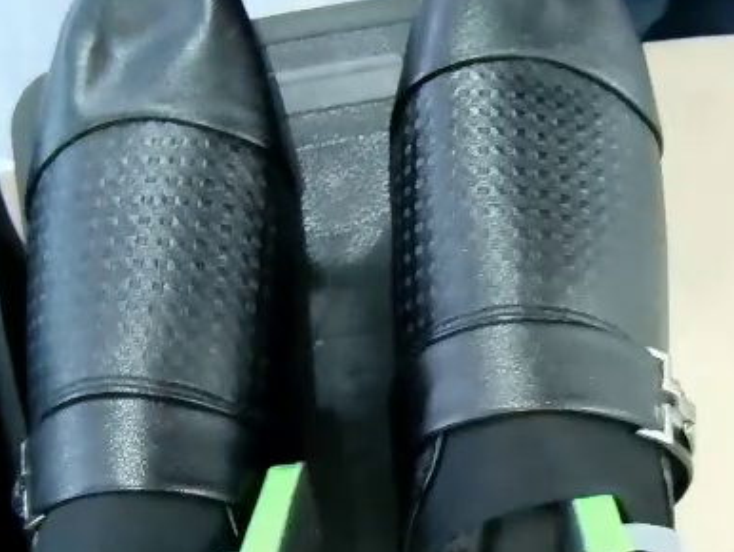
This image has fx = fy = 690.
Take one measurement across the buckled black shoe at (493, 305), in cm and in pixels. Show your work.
Physical span ~ 6.4 cm
Endpoints: (396, 307), (666, 303)
Span in the image = sqrt((666 - 396)**2 + (307 - 303)**2) = 270 px
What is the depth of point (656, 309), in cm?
15.4
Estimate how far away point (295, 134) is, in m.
0.215
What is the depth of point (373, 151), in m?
0.216
